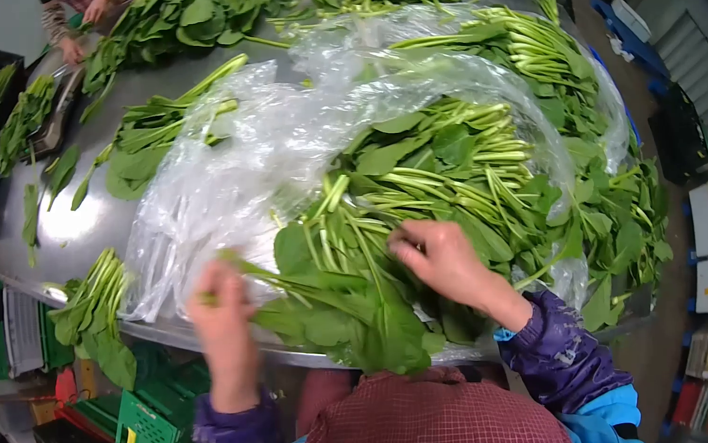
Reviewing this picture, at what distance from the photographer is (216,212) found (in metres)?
0.40

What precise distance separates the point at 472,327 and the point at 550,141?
0.33 m

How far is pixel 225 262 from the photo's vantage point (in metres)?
0.24

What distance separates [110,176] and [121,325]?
29.0 cm

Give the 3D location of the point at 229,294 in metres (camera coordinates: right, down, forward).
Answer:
(-0.111, 0.065, 0.240)

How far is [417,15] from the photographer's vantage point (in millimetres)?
559

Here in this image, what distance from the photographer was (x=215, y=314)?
232 millimetres

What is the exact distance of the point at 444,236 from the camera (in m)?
0.28

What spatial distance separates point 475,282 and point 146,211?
0.49 metres

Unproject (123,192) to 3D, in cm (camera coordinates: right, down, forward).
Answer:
(-45.8, -6.5, 44.8)

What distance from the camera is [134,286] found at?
15.47 inches

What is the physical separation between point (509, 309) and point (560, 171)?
1.008 feet

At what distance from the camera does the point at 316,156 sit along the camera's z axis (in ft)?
1.35

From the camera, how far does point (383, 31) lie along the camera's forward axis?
1.793 feet

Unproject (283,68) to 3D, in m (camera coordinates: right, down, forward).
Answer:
(-0.149, -0.337, 0.565)

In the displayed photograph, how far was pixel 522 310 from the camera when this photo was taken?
0.811ft
